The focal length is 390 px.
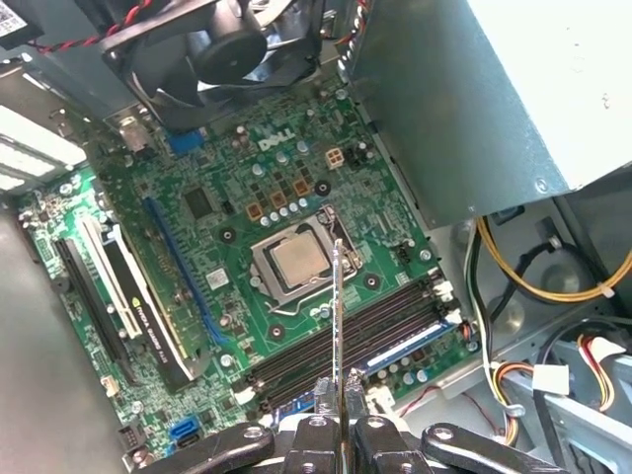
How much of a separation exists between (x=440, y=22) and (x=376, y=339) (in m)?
0.191

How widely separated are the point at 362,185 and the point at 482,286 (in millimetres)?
119

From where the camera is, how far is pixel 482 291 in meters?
0.295

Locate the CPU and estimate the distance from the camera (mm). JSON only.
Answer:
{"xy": [298, 259], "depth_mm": 270}

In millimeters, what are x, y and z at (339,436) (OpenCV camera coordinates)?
(6, 51, 102)

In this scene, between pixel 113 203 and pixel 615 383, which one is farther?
pixel 615 383

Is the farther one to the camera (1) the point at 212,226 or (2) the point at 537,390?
(1) the point at 212,226

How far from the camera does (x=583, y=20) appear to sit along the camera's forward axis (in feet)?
0.480

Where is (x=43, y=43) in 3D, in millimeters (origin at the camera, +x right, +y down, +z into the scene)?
(-105, -77, 150)

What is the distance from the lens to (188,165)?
276 millimetres

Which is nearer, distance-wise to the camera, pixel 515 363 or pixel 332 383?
pixel 332 383

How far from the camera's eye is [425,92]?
207mm

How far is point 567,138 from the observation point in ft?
0.471

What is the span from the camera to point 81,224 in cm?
25.4

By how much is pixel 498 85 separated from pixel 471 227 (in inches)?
5.54

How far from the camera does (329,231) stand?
0.905 ft

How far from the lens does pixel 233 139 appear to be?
27.9 cm

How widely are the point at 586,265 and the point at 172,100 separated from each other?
31.4cm
